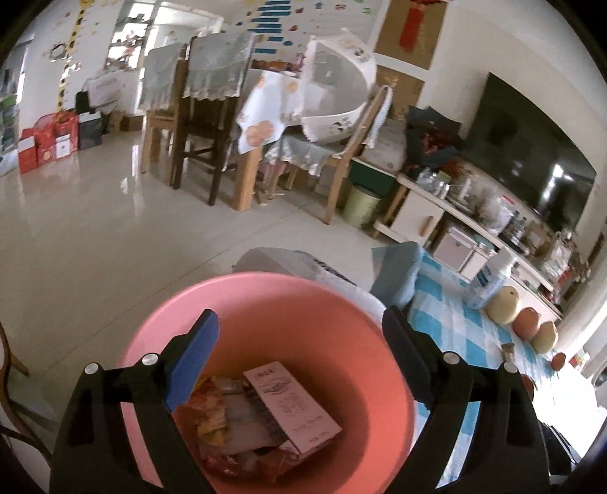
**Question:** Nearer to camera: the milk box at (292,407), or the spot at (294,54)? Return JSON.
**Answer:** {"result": "milk box at (292,407)"}

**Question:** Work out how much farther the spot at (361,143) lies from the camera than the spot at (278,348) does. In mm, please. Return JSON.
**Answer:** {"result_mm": 950}

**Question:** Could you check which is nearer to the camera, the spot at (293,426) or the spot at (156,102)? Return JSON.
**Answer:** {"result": "spot at (293,426)"}

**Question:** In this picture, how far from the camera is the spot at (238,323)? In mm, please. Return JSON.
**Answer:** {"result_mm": 204}

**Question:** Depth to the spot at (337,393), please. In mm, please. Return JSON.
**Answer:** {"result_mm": 219}

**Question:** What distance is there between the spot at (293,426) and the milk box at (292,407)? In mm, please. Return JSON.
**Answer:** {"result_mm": 26}

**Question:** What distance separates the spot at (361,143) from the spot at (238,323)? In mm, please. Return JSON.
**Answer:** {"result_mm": 1249}

